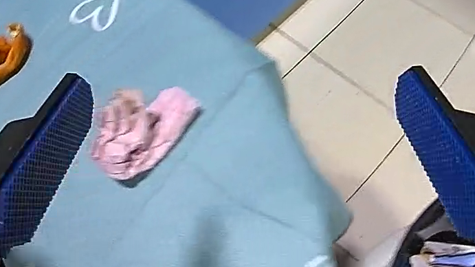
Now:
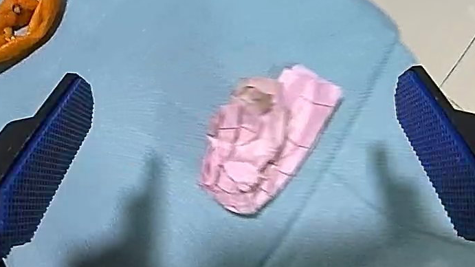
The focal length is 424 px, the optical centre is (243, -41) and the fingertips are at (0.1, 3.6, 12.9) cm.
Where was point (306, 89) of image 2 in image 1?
[175, 102]
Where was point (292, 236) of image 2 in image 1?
[155, 201]
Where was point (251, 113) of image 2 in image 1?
[123, 112]
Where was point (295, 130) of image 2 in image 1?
[164, 129]
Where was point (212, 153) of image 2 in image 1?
[100, 137]
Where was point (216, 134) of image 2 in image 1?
[103, 125]
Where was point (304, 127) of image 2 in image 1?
[170, 127]
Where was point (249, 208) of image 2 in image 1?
[123, 175]
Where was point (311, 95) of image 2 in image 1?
[178, 107]
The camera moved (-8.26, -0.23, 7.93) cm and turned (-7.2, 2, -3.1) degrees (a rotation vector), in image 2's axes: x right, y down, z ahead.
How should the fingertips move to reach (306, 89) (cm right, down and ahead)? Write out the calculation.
In image 1: (175, 102)
Lens distortion: small
Without the rotation = (175, 102) rotated by (7.2, -2, 3.1) degrees = (156, 41)
Disparity in x = 156 − 306 = -150 px
Pixels from centre = 156 − 243 = -87 px
Depth = (focal length × move right − pixels from centre × move ahead) ÷ disparity = (424 × (-8.26) − (-87) × 7.93) ÷ (-150) = (-3502.24 − (-689.91)) ÷ (-150) = -2812.33 ÷ (-150) = 18.7 cm
Right of the camera ≈ 2.9 cm
Down from the camera ≈ 6.0 cm
From the fingertips = (right, down, depth) − fingertips = (2.9, 6.0, 18.7) − (0.1, 3.6, 12.9) = (2.8, 2.4, 5.8) cm
Would the fingertips close on that exact spot? no
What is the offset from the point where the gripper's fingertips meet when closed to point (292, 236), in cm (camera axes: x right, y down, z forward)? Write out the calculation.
In image 1: (155, 201)
Lens distortion: too large to triangulate
Depth by eye ≈ 14.2 cm
Right of the camera ≈ 2.0 cm
Down from the camera ≈ 11.0 cm
From the fingertips = (right, down, depth) − fingertips = (2.0, 11.0, 14.2) − (0.1, 3.6, 12.9) = (1.9, 7.4, 1.3) cm
Would the fingertips close on that exact spot? no
